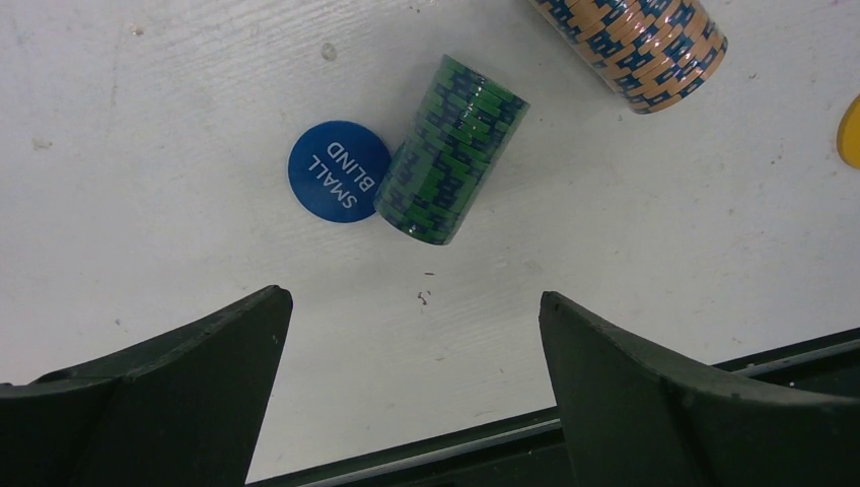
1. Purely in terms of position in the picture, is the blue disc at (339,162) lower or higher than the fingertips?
In the picture, the blue disc at (339,162) appears higher than the fingertips.
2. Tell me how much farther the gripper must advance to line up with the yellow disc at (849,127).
Estimated 3.8 in.
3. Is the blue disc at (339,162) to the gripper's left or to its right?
Left for the blue disc at (339,162).
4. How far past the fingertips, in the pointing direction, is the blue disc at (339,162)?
Looks like 3.0 in.
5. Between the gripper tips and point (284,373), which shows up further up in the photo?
The gripper tips are further up in the photo.
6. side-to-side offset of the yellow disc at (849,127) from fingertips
Maybe 8.1 in to the right.
